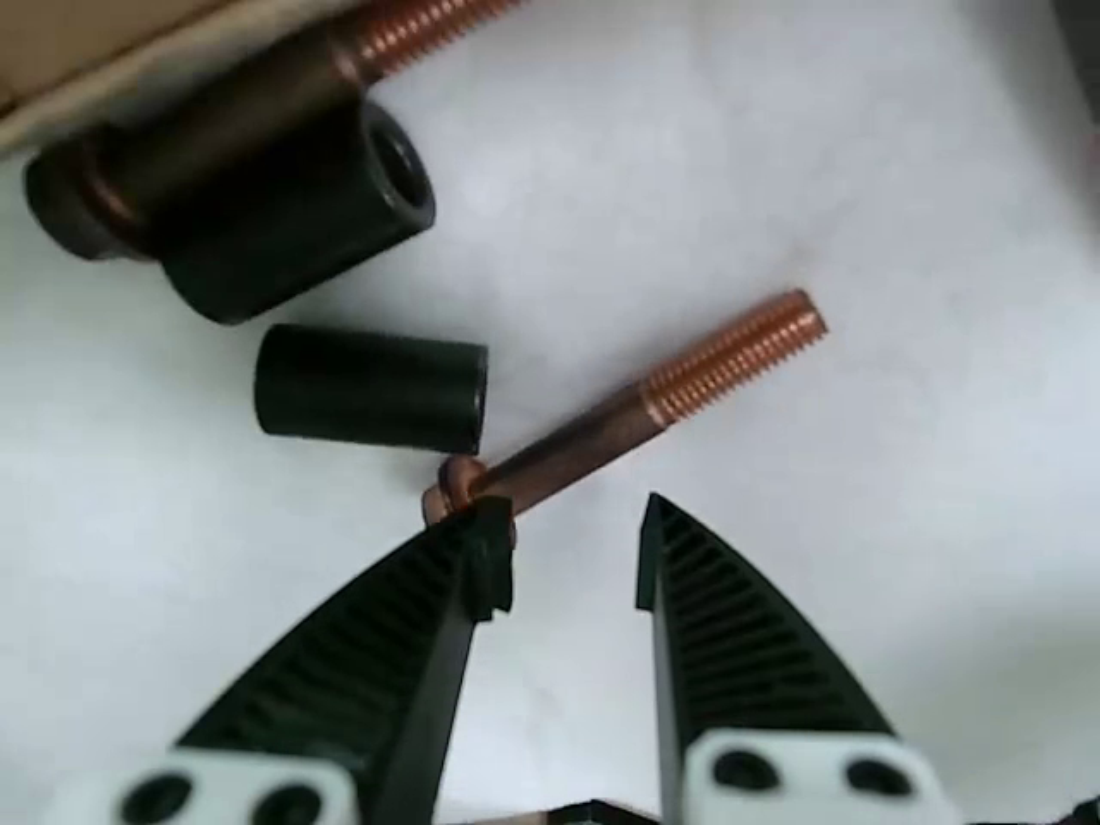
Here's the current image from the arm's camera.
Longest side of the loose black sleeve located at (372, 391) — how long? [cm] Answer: roughly 4 centimetres
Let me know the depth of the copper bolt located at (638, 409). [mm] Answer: roughly 135 millimetres
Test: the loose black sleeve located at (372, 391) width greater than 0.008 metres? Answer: yep
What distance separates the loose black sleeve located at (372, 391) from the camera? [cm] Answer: roughly 12 centimetres
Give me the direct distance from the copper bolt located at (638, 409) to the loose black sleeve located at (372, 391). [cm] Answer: roughly 5 centimetres
